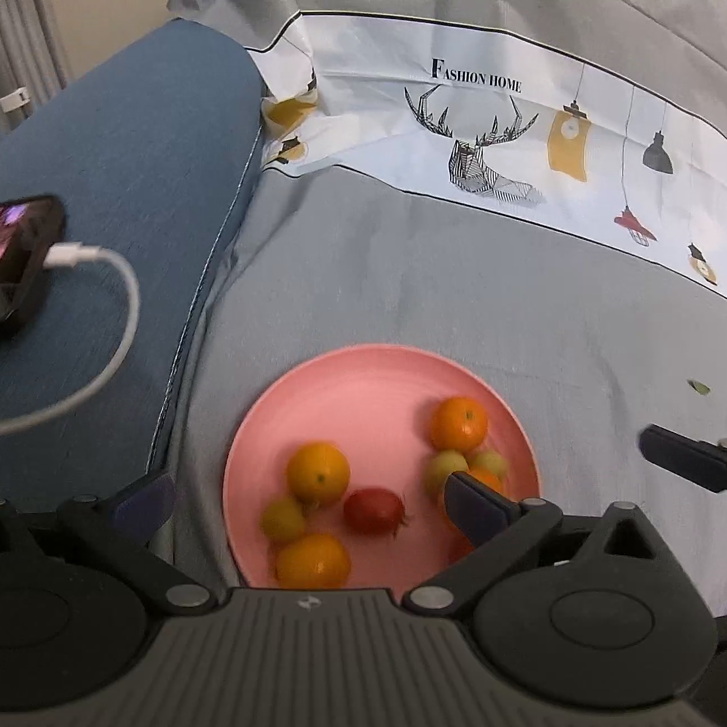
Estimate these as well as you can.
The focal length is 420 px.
**I'm wondering whether the red tomato at (x=374, y=511) is less wide than 6 centimetres.**
Yep

**How far does the camera sit from the pink plate, in cm?**
28.2 centimetres

**Camera-to-red tomato at (x=374, y=511) range, in cm?**
22.9 centimetres

**Calculate the distance from the pink plate at (x=368, y=400) to the red tomato at (x=374, y=511). Give it in cm.**
8.1 centimetres

